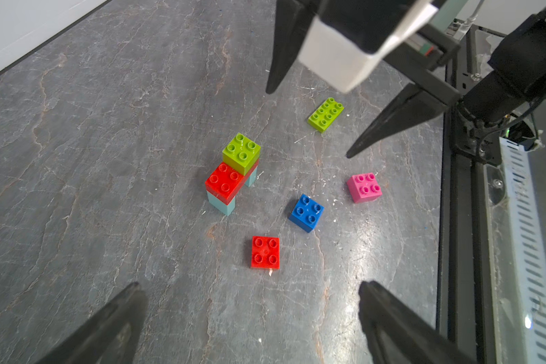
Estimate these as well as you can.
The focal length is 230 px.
Should the TCP slide left or right to align with the blue brick at column 307, row 212?
Answer: Pretty sure it's right.
Looking down from my wrist, is the pink brick at column 364, row 187 off to my left?
Answer: nope
Tell the distance of the fingers tips to the long lime brick at column 330, row 110.
Answer: Estimated at 34.0 cm.
Forward gap along the tool axis between gripper tips and the blue brick at column 307, row 212?
Answer: Approximately 16.4 cm.
Looking down the gripper's axis, how far ahead of the tips is the pink brick at column 364, row 187?
Answer: Estimated 19.3 cm.
